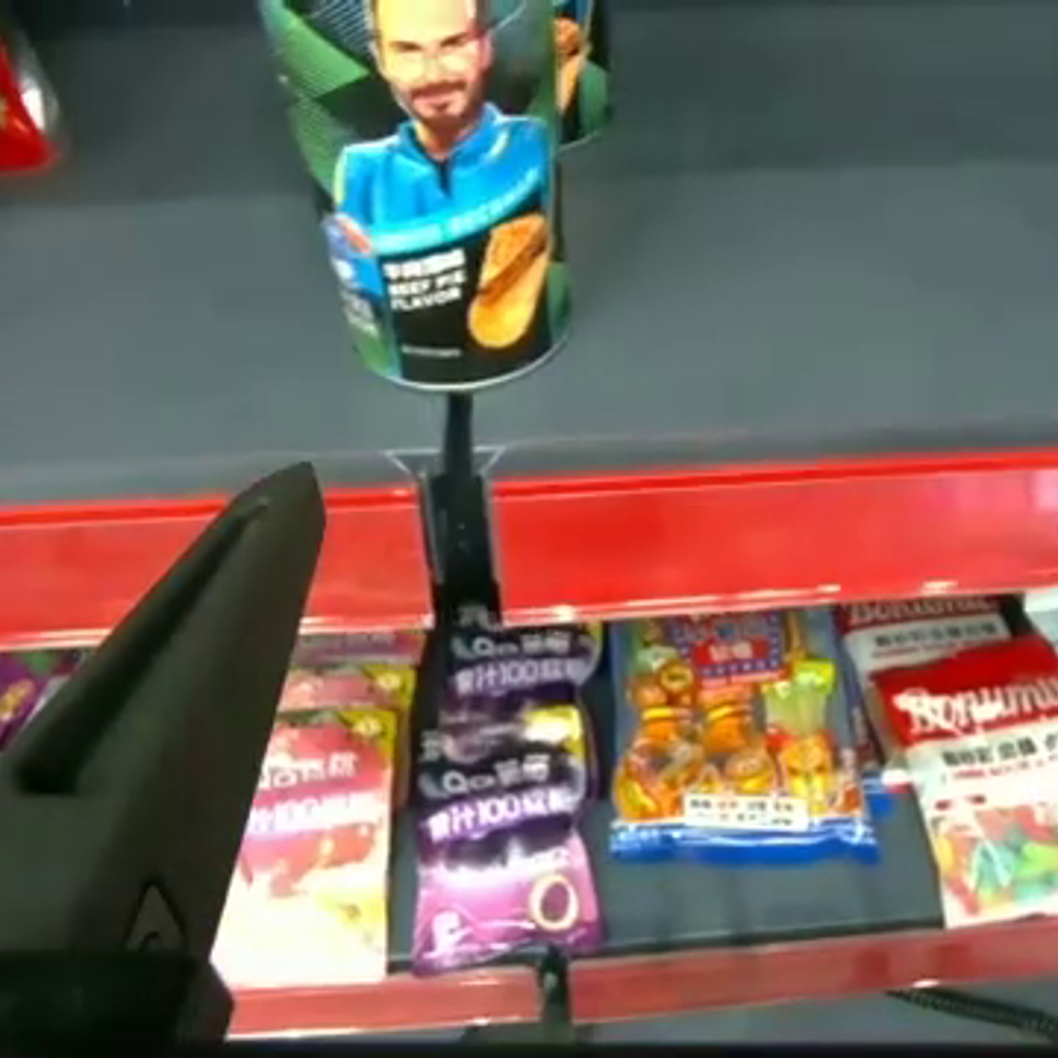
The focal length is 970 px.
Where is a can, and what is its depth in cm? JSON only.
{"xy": [415, 74], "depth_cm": 20.7}
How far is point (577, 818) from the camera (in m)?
0.602
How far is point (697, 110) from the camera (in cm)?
38.2
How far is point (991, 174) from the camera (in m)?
0.349
